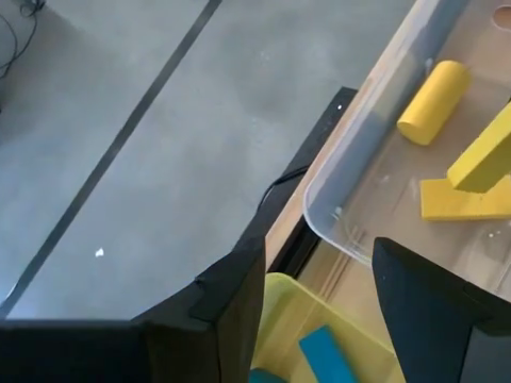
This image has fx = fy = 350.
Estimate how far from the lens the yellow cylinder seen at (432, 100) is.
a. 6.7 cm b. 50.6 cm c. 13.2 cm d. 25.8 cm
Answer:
d.
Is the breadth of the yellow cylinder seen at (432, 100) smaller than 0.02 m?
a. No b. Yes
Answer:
a.
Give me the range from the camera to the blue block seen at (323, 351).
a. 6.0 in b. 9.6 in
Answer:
b.
